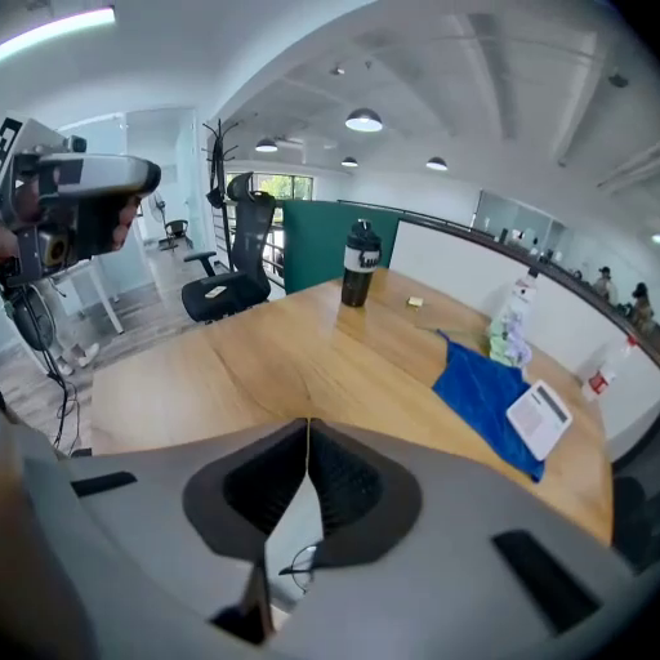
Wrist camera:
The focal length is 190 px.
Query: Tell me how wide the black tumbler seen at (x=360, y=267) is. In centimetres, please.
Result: 7.9 centimetres
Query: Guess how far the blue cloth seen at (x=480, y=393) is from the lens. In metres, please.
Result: 0.273 metres
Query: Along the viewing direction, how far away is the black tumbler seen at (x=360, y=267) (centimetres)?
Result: 43.4 centimetres
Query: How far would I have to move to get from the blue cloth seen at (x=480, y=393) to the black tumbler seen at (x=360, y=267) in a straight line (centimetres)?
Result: 36.1 centimetres
